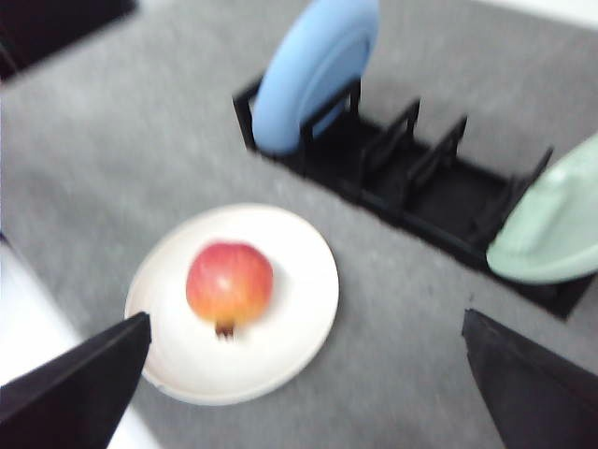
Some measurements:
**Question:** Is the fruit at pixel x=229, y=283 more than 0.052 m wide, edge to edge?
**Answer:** yes

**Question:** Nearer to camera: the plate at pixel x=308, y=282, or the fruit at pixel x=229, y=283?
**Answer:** fruit

